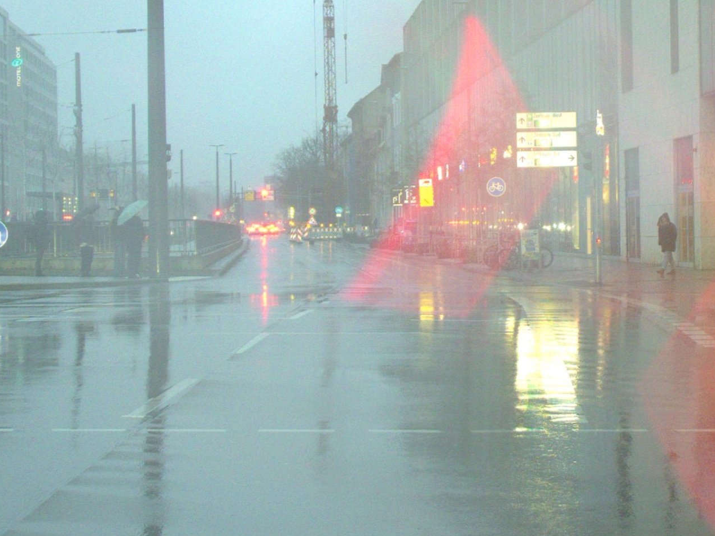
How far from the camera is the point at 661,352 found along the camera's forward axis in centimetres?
5642

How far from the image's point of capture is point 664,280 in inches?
2225

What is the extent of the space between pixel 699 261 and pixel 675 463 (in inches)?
253

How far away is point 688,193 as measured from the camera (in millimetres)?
54283

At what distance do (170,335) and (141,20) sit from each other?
8.99 metres

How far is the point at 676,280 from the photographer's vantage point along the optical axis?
56.4 m

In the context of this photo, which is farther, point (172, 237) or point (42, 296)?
point (172, 237)

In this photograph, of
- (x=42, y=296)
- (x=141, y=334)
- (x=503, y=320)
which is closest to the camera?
(x=42, y=296)

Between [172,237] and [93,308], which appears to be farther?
[172,237]

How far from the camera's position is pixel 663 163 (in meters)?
58.0

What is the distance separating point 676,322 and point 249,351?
126ft

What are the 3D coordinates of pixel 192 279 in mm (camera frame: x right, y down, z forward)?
(-3783, 244, 44298)

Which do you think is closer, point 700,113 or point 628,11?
point 700,113

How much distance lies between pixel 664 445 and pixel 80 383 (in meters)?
22.2

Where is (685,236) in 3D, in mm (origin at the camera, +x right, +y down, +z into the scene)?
(8318, -799, 48867)

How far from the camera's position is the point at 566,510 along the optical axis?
5644cm

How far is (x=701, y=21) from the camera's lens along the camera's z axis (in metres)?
52.2

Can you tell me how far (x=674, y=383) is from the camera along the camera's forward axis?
184 ft

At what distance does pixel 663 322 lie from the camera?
56.3 m

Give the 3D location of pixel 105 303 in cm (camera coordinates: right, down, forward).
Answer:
(-520, 72, 3991)

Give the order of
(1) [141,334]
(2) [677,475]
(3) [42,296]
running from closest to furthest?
1. (3) [42,296]
2. (1) [141,334]
3. (2) [677,475]

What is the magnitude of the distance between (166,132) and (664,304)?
1791 cm

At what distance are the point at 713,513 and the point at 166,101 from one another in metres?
20.9
